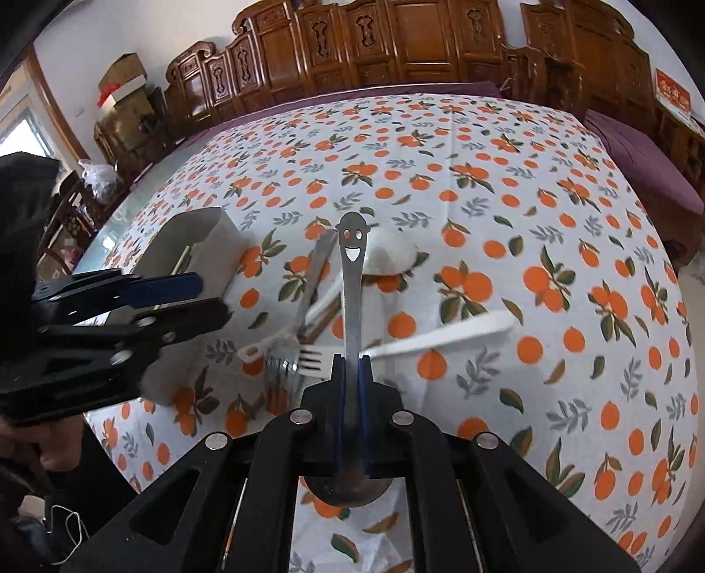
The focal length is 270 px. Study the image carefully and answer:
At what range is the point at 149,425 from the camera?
190 millimetres

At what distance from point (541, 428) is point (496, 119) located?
1.555 ft

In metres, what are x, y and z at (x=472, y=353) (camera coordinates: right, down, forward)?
(0.082, 0.038, 0.168)

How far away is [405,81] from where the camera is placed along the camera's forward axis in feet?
2.92

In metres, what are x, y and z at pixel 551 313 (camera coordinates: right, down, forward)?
(0.152, 0.012, 0.165)

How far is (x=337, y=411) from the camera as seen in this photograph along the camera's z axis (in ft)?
0.28

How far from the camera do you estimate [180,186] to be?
19.50 inches

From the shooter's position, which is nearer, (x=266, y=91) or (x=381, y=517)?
(x=381, y=517)

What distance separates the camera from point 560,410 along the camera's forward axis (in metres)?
0.13

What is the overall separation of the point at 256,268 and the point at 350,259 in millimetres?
140

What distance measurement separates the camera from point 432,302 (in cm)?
19.7

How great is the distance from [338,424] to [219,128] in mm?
1664

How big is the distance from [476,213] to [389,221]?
0.09 metres

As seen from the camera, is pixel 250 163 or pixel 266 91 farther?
pixel 266 91

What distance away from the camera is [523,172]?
0.842ft

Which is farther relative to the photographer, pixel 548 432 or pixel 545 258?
pixel 545 258

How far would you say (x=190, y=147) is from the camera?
0.72 meters

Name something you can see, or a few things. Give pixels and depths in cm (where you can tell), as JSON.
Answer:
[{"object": "steel spoon", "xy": [351, 282], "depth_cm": 15.3}, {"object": "window", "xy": [20, 128]}]
